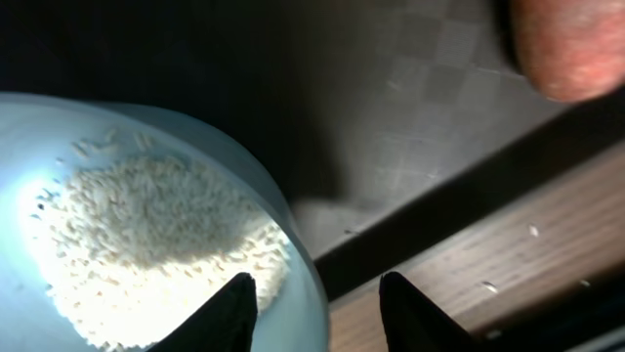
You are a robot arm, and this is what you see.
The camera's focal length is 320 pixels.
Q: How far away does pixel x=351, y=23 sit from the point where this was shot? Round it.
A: 10 cm
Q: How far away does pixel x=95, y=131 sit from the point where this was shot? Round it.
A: 10 cm
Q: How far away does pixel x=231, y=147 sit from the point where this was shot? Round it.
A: 10 cm
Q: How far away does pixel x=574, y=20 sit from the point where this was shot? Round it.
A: 7 cm
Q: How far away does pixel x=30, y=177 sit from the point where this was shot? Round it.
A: 11 cm
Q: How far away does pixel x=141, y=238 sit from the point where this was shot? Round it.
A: 12 cm
